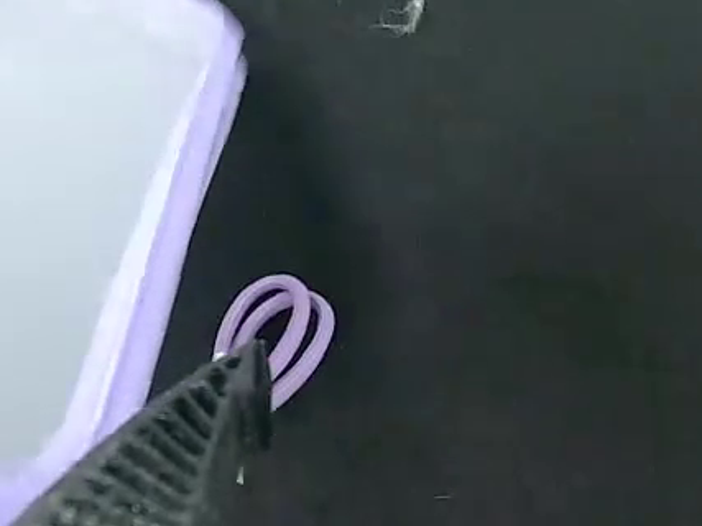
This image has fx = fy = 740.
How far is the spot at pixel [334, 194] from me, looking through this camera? 281 mm
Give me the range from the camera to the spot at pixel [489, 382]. 266 mm
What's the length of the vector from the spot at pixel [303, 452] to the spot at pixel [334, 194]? 95 mm
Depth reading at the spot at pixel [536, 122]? 294 mm
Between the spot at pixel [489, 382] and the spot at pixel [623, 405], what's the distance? 47 mm
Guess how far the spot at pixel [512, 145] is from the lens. 291 mm
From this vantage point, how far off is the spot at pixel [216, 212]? 276 mm
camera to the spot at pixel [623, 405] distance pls 266 mm
